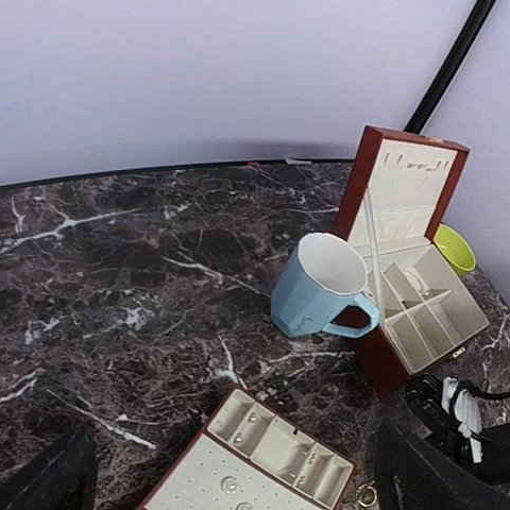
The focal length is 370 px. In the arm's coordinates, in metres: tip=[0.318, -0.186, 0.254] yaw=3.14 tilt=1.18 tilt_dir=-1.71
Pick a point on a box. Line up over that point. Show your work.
Box: at (250, 459)
Going straight down, the gripper lands at: (152, 499)
Gap right in the image ~ 0.092 m
Gap up in the image ~ 0.046 m
Image right, in the arm's axes = (cos(yaw), sin(yaw)) = (cos(3.14), sin(3.14)) = (-1.000, 0.002)
Image up, in the arm's axes = (-sin(yaw), cos(yaw)) = (-0.002, -1.000)
Move = gap right * image right + gap up * image up = 0.092 * (-1.000, 0.002) + 0.046 * (-0.002, -1.000) = (-0.092, -0.046) m
Goal = tip + move = (0.318, -0.186) + (-0.092, -0.046) = (0.226, -0.232) m
Length of the move = sqrt((-0.092)**2 + (-0.046)**2) = 0.103 m
Lined up before moving (within 0.02 m)? 0.103 >= 0.02, so no
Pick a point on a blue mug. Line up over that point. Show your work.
Blue mug: at (333, 270)
Going straight down, the gripper lands at: (152, 499)
Gap right in the image ~ 0.165 m
Gap up in the image ~ 0.228 m
Image right, in the arm's axes = (cos(yaw), sin(yaw)) = (cos(3.14), sin(3.14)) = (-1.000, 0.002)
Image up, in the arm's axes = (-sin(yaw), cos(yaw)) = (-0.002, -1.000)
Move = gap right * image right + gap up * image up = 0.165 * (-1.000, 0.002) + 0.228 * (-0.002, -1.000) = (-0.165, -0.228) m
Goal = tip + move = (0.318, -0.186) + (-0.165, -0.228) = (0.153, -0.414) m
Length of the move = sqrt((-0.165)**2 + (-0.228)**2) = 0.281 m
Lined up before moving (within 0.02 m)? 0.281 >= 0.02, so no
